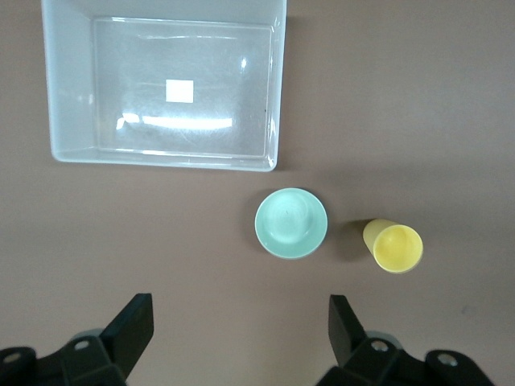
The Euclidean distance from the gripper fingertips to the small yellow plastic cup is 17 inches.
